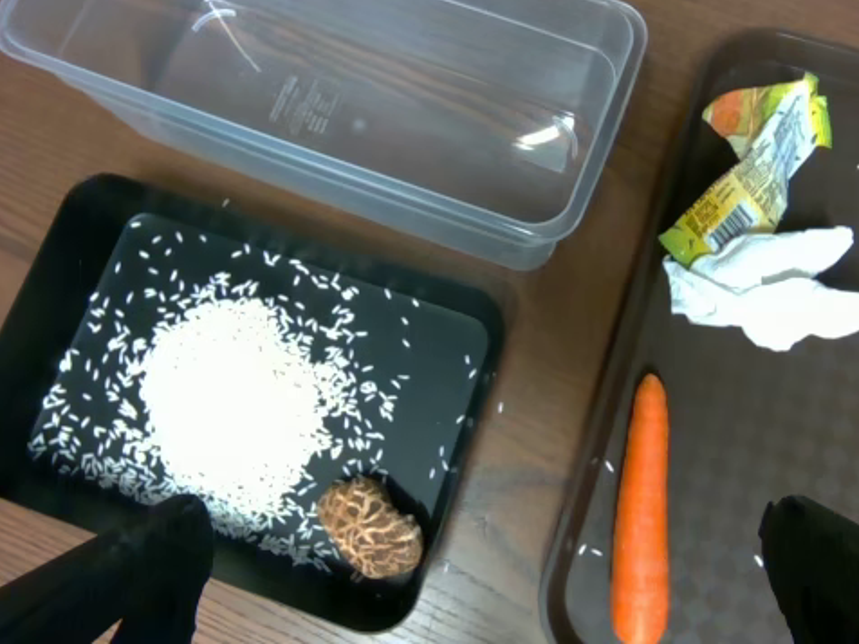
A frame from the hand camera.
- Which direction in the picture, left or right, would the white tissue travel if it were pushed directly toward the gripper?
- Left
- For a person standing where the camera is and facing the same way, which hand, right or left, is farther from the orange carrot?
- Left
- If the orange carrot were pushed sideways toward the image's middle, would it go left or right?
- Left
